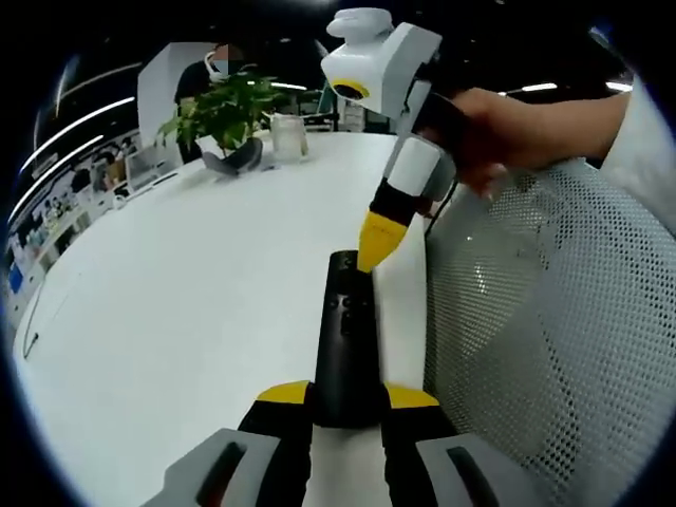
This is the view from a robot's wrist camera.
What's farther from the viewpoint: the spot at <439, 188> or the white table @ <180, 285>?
the white table @ <180, 285>
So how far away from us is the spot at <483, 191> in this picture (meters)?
0.132 m
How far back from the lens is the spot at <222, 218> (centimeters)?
30.2 cm
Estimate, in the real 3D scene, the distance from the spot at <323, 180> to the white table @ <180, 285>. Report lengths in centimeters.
33.5 cm
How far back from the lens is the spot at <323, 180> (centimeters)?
42.3 cm
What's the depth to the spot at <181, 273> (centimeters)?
20.3 cm
